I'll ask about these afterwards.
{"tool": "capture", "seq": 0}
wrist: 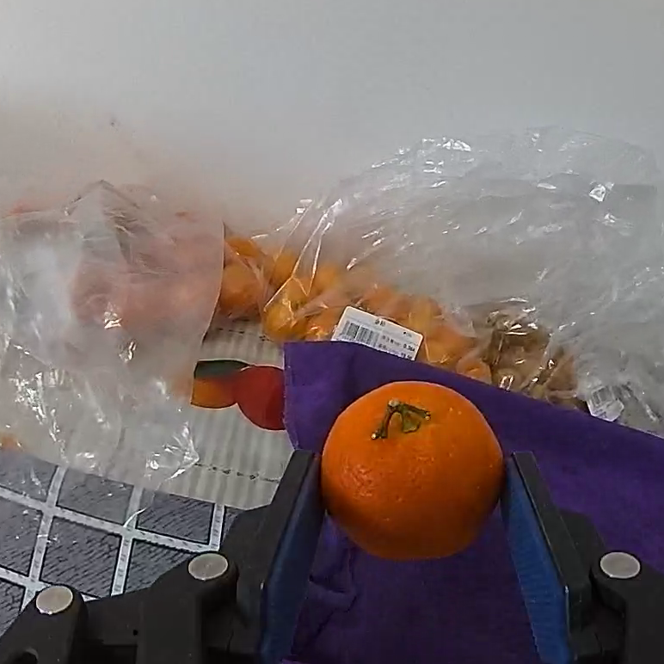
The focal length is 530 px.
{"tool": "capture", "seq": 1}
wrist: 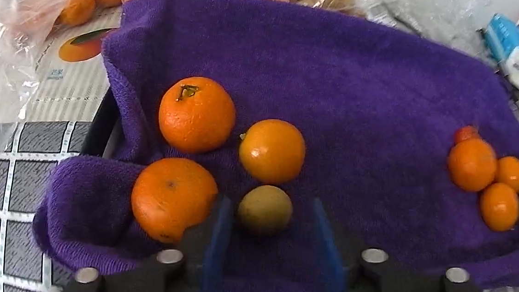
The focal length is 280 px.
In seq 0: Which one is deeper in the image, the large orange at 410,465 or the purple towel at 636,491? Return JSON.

{"answer": "purple towel"}

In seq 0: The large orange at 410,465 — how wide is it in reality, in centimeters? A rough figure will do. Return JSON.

{"answer_cm": 4}

